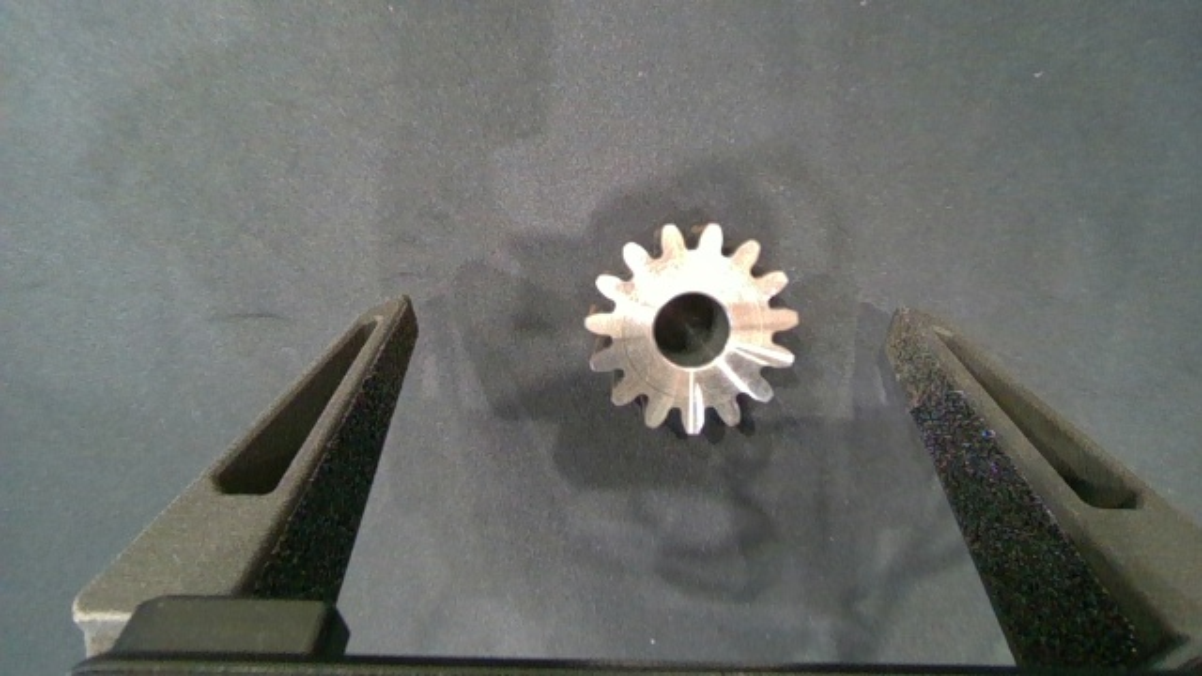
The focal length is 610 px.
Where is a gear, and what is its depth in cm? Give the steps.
Pixel: (690, 325)
Edge pixels: (594, 333), (797, 324)
Apparent span = sqrt((797 - 594)**2 + (333 - 324)**2) = 203 px
True span ~ 4.1 cm
Distance from the camera = focal length * true span / apparent span = 610 * 4.1 / 203 = 12.3 cm
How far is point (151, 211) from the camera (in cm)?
14.2
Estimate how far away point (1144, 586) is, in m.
0.066
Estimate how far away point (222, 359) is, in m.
0.147
